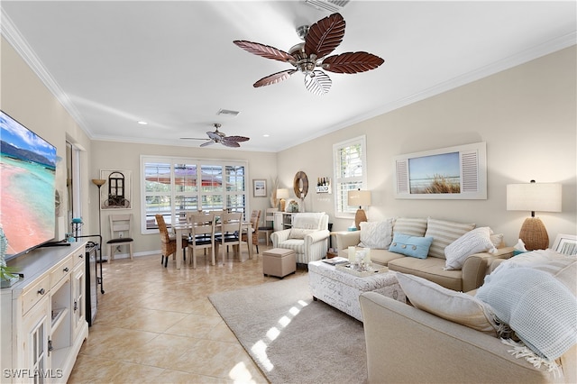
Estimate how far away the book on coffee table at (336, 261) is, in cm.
339.5
